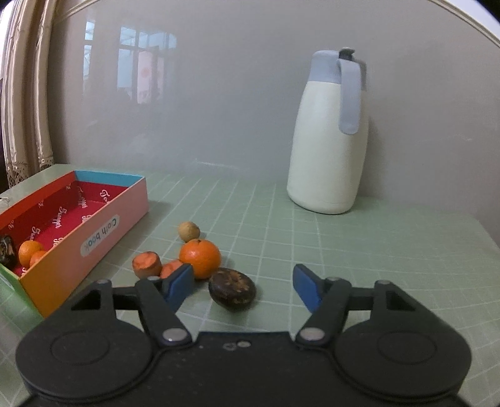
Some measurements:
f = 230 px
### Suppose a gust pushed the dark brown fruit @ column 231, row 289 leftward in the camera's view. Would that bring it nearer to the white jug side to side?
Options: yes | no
no

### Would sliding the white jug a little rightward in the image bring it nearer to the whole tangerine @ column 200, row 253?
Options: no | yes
no

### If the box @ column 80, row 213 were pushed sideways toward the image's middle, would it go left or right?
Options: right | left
right

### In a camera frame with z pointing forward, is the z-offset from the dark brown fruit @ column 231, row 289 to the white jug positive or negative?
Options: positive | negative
positive

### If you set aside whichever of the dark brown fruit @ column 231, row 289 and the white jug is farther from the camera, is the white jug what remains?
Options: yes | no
no

